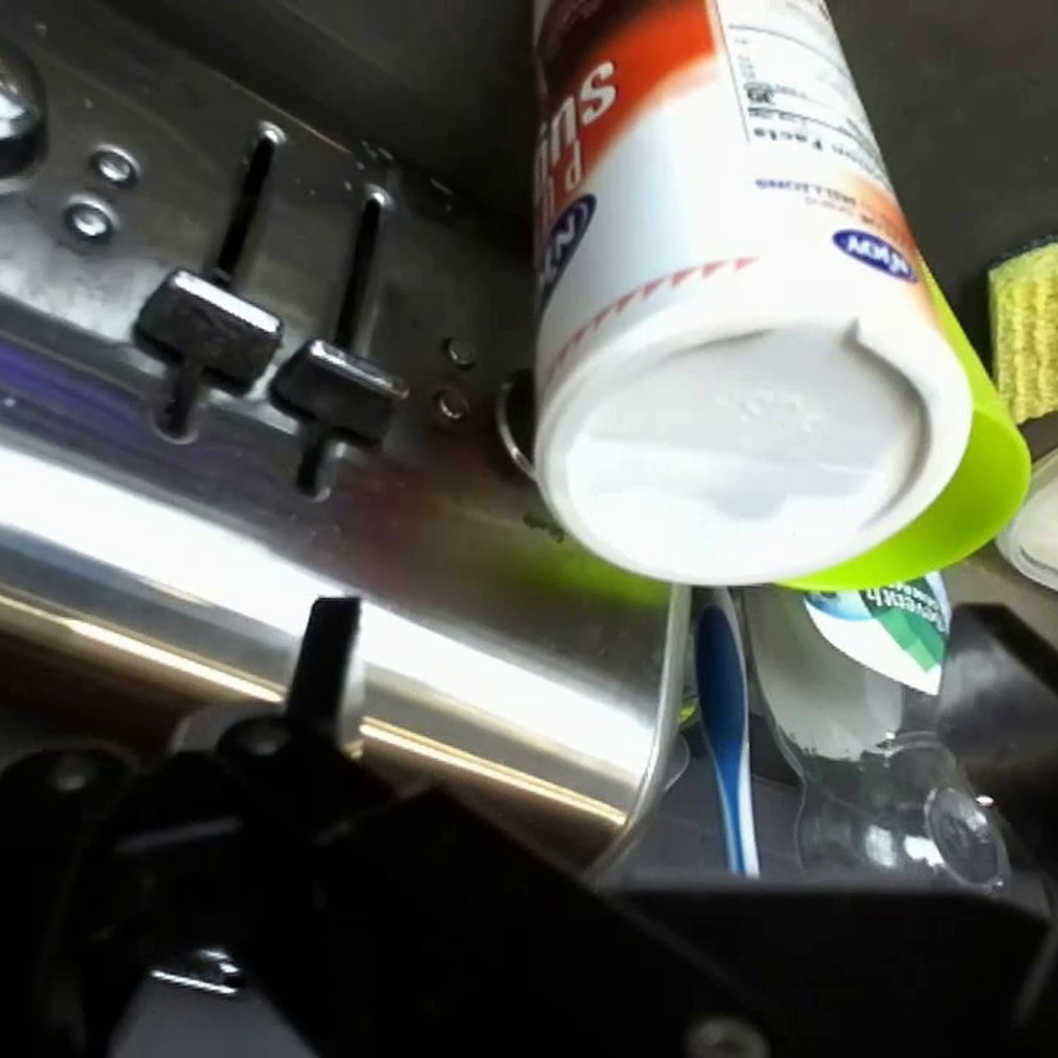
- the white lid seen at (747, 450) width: 3.0 inches.
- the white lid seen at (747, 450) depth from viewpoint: 7.9 inches.
